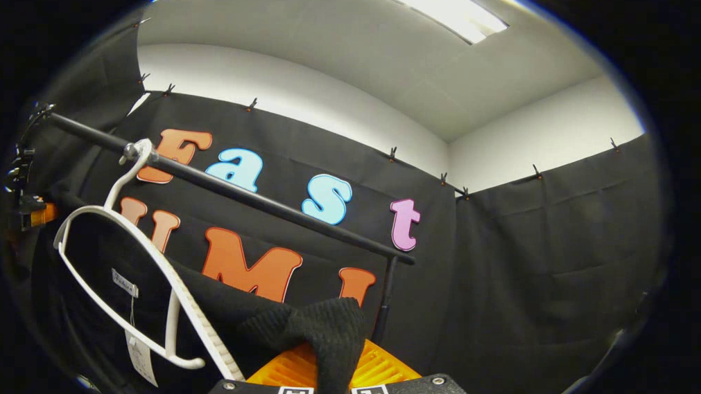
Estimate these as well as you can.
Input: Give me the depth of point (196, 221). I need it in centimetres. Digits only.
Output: 72.0
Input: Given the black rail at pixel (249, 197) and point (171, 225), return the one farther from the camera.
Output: point (171, 225)
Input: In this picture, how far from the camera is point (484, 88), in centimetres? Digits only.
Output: 174.8
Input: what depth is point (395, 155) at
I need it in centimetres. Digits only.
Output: 140.6
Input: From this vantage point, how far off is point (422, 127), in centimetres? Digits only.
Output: 250.1
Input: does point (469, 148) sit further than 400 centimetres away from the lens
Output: No
